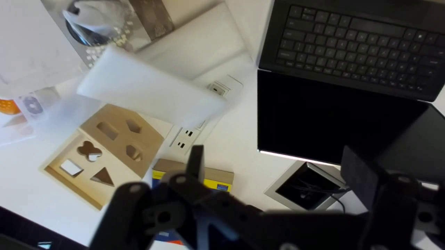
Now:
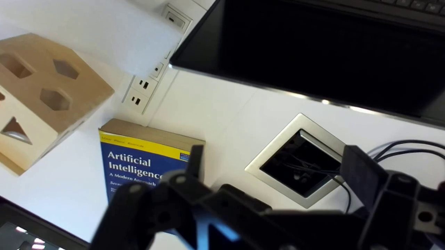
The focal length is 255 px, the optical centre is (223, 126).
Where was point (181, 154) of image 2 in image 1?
[218, 185]
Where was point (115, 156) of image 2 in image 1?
hidden
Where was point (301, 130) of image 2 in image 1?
[307, 162]
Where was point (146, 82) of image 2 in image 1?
[191, 132]
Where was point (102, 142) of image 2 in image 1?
[154, 178]
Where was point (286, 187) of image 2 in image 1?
[295, 204]
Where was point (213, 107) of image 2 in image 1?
[241, 148]
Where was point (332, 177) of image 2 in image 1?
[330, 195]
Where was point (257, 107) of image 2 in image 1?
hidden
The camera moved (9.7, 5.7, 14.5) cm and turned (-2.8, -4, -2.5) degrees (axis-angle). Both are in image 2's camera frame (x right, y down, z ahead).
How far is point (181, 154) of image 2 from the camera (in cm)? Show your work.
In image 1: (218, 185)
Lens distortion: small
With the camera's turn undone = (218, 185) rotated by (2.8, 4, 2.5) degrees = (233, 172)
Parallax in x = 233 - 181 = 52 px
Pixels from centre = 233 - 223 = 10 px
Depth = (focal length * move right - pixels from centre * move ahead) / parallax = (255 * 9.7 - 10 * 14.5) / 52 = (2473.5 - 145) / 52 = 2328.5 / 52 = 44.8 cm
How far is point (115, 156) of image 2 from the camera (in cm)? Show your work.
In image 1: hidden, so can't triangulate
Depth by eye: about 47.7 cm
